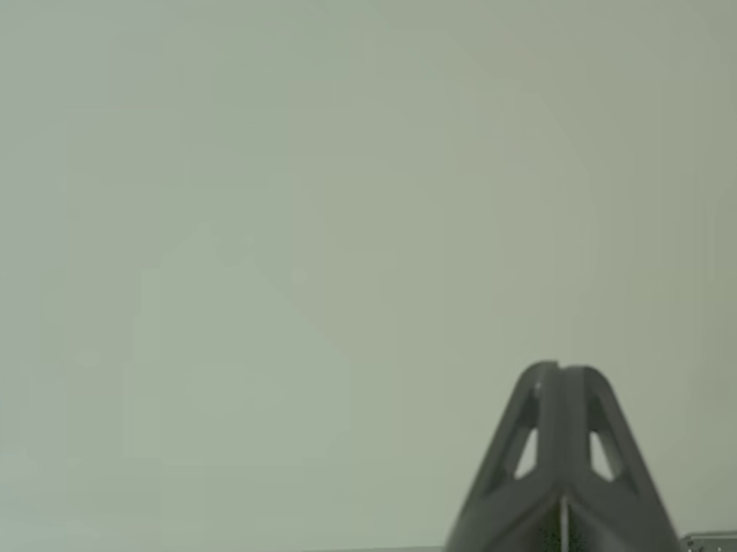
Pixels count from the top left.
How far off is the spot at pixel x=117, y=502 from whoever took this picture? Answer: ~88.4 centimetres
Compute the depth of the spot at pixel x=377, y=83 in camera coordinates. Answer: ~63.2 centimetres
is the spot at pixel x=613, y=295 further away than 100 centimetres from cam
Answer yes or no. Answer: no
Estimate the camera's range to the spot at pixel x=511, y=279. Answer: ~72.4 centimetres
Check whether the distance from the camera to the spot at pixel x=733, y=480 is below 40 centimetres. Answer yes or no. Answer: no
